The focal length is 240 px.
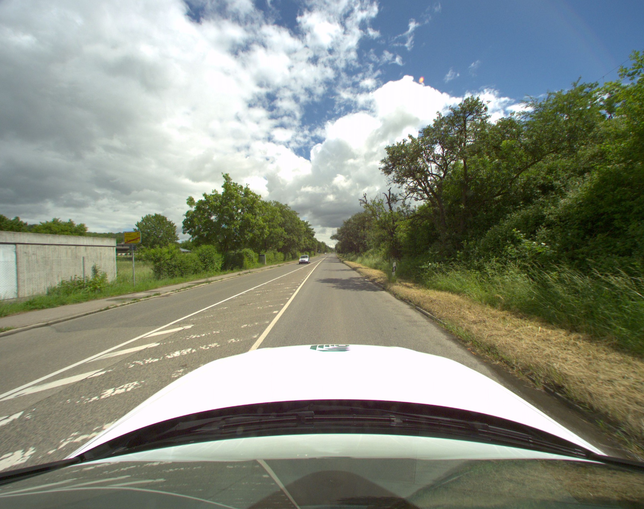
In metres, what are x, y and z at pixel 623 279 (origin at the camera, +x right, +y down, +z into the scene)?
(5.90, 0.52, 4.79)

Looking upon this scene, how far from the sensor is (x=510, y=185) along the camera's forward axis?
35.9 ft

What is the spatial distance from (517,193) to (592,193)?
636 centimetres

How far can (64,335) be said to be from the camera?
17.3 feet

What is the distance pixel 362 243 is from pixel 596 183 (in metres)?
38.1

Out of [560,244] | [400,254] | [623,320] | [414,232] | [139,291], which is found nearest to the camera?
[623,320]

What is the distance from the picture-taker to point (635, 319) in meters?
3.60

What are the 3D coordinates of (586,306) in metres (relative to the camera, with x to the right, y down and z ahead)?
(4.58, 0.93, 4.24)

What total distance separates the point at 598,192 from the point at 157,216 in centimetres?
8372

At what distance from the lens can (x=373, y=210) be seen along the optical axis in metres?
23.1

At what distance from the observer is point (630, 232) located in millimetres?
5086

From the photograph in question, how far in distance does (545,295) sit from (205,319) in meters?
7.89

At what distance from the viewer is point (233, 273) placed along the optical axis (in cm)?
2367

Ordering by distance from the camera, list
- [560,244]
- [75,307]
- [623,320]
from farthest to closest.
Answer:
[75,307] → [560,244] → [623,320]

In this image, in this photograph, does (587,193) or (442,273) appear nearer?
(587,193)

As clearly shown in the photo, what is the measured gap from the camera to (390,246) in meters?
21.9

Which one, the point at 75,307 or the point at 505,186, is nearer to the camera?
the point at 75,307

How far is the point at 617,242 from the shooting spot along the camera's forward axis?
19.6 ft

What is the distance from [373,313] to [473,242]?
25.4 ft

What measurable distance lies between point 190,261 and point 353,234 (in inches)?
1190

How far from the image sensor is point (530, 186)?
10.9 metres

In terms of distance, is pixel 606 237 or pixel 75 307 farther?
pixel 75 307

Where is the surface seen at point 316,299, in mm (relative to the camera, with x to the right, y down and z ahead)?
(-327, 1549, 8084)
